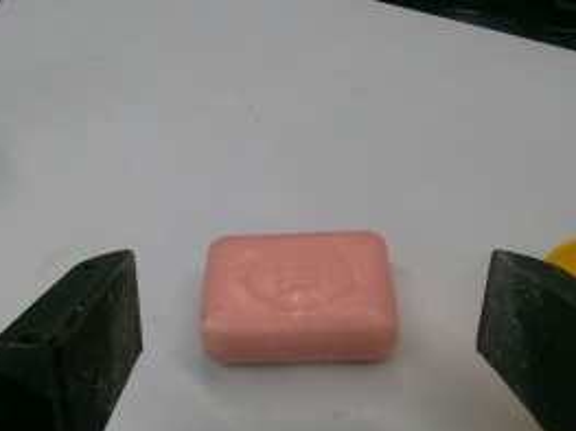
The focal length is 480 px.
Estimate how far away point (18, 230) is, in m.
0.260
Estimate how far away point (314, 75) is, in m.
0.331
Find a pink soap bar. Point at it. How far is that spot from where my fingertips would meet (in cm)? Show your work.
Where the fingertips would meet: pixel (308, 289), depth: about 11.2 cm
Pink soap bar: pixel (298, 303), depth: about 18.3 cm
Ahead = object depth - fingertip depth = 18.3 - 11.2 = 7.1 cm
Right of the fingertips: about 0.2 cm
Down from the fingertips: about 0.9 cm
Straight-line distance = sqrt(ahead^2 + right^2 + down^2) = sqrt(7.1^2 + 0.2^2 + 0.9^2) = 7.2 cm
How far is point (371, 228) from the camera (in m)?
0.242
